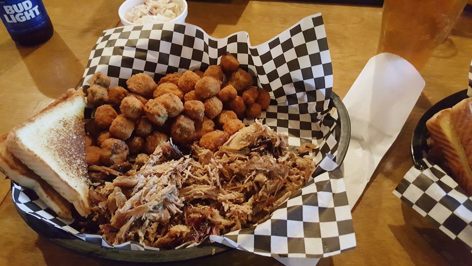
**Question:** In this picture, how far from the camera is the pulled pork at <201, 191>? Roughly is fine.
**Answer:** about 12 inches

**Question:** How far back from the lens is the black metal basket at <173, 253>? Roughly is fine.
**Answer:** about 10 inches

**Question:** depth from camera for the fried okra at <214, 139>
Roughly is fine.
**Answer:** about 13 inches

